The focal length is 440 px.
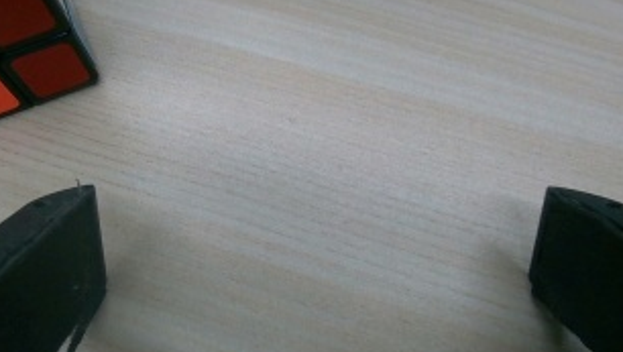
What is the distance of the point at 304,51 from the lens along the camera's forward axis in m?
0.13

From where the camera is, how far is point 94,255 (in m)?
0.08

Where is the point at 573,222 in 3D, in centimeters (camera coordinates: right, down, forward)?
(4.4, 0.8, 7.7)

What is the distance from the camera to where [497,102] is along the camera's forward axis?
0.405 ft

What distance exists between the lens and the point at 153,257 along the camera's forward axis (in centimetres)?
9.8

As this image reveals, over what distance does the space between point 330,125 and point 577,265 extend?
0.06m

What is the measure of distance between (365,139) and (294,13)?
1.88 inches

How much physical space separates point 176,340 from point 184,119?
0.06 metres

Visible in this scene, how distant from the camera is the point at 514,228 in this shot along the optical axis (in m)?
0.11

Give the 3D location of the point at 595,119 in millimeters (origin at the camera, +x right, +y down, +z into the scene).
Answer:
(75, -15, 123)

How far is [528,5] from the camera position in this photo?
14.1cm

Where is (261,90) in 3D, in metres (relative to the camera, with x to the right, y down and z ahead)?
(-0.014, -0.023, 0.120)

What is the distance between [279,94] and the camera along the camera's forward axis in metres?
0.12

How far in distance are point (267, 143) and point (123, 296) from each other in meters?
0.05

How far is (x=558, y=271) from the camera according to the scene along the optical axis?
0.08 metres

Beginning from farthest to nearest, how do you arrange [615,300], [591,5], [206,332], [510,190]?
1. [591,5]
2. [510,190]
3. [206,332]
4. [615,300]

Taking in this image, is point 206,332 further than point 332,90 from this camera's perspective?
No

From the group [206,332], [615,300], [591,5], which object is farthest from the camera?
[591,5]

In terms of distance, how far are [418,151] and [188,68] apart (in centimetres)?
6.7

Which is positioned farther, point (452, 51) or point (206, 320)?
point (452, 51)

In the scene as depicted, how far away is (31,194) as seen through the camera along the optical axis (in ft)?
0.34

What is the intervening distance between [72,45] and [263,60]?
50 mm
